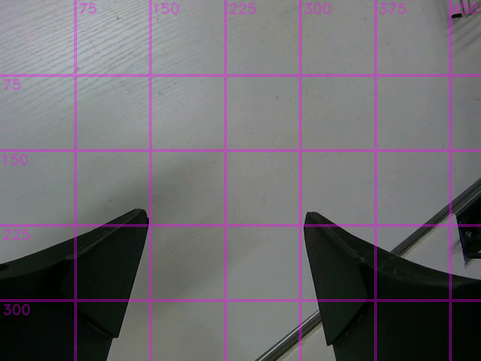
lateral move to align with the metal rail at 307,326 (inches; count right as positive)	+4.4
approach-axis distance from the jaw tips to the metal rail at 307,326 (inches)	1.1
